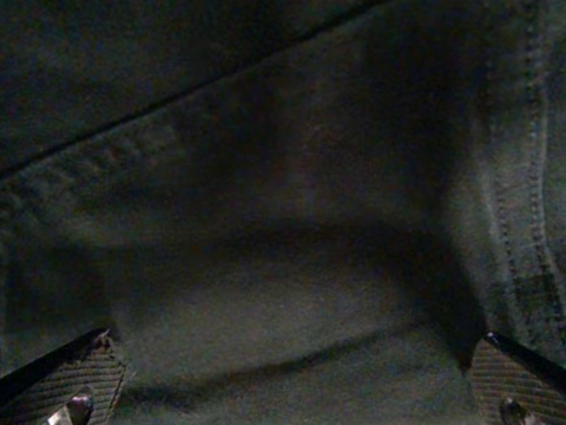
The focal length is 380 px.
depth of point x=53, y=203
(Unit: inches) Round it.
about 4 inches

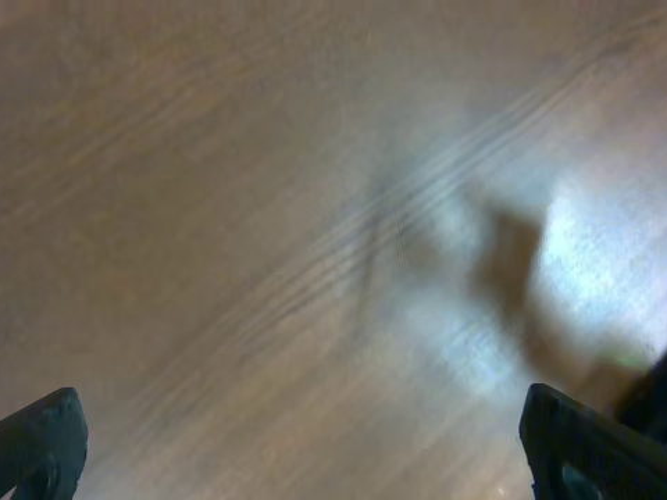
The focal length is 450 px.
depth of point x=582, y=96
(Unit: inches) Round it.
about 17 inches

